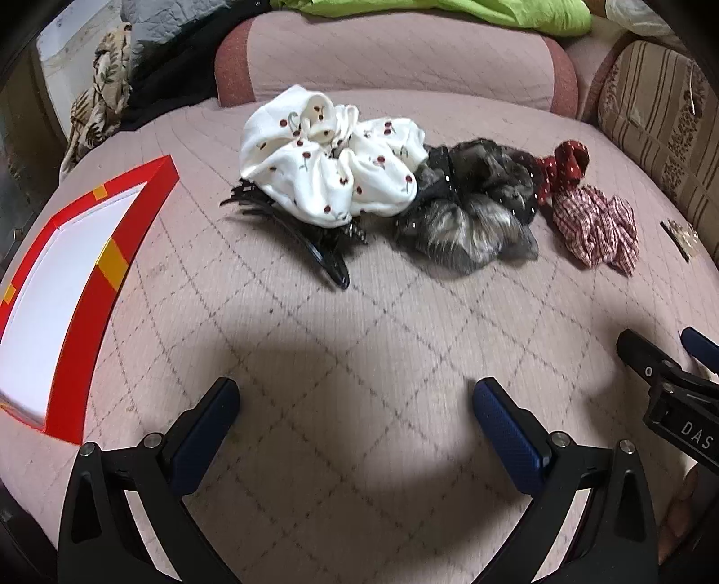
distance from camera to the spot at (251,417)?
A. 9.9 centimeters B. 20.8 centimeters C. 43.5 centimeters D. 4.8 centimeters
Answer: A.
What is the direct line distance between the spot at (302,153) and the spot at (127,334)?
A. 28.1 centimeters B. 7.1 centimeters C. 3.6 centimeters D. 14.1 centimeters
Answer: D.
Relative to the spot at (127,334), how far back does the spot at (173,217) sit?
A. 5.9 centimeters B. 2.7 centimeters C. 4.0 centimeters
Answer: A.
